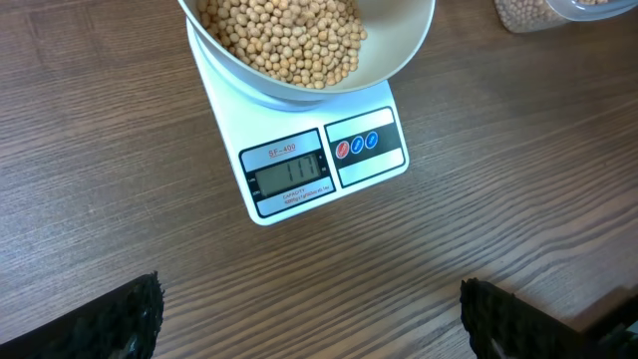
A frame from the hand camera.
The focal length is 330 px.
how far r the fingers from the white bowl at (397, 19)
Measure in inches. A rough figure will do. 8 in
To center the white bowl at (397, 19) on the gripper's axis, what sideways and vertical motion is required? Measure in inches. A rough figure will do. right 2 in, up 3 in
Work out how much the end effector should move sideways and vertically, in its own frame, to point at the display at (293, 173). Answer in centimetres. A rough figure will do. left 2 cm, down 4 cm
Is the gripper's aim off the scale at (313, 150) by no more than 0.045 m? yes
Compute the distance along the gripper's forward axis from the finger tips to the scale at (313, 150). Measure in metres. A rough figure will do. 0.18 m
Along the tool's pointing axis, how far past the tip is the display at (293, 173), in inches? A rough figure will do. 7 in
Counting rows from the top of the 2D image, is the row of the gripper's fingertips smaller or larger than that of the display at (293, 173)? larger
